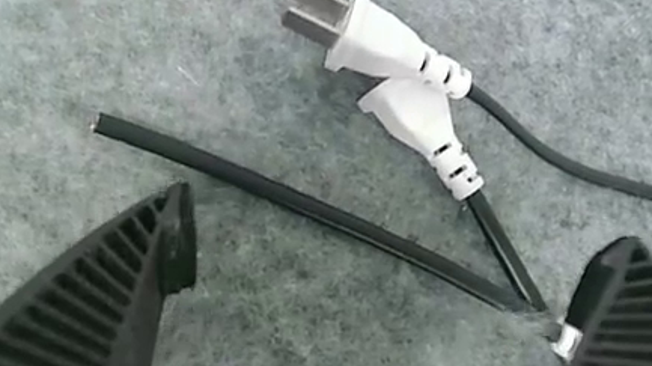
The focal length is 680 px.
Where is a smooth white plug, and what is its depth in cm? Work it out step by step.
Location: (411, 109)
Opposite edges: (384, 83), (478, 172)
Size in pixels = sqrt((478 - 384)**2 + (172 - 83)**2) = 129 px
Real size ~ 3.4 cm
Distance from the camera = focal length * real size / size in pixels = 680 * 3.4 / 129 = 17.9 cm
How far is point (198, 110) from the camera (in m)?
0.171
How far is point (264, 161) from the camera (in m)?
0.170
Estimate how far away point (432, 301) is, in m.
0.167
